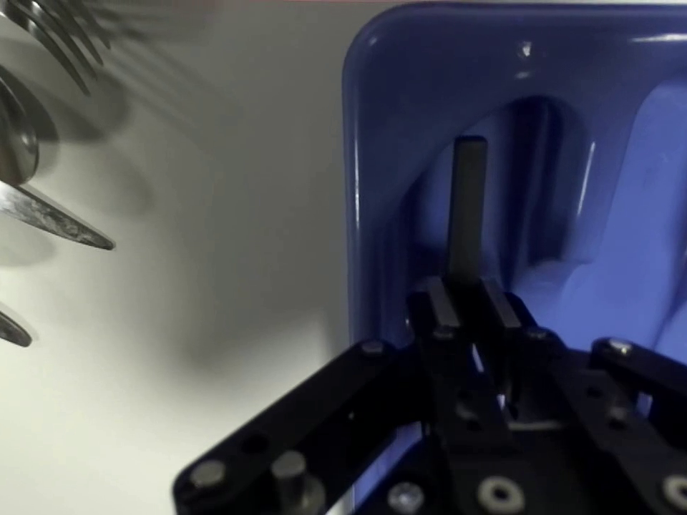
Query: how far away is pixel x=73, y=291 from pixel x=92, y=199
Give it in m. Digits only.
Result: 0.055
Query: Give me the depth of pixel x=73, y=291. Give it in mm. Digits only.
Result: 244
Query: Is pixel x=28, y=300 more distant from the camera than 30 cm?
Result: no
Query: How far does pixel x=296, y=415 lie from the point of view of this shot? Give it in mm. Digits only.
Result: 98
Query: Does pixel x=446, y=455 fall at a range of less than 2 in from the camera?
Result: no
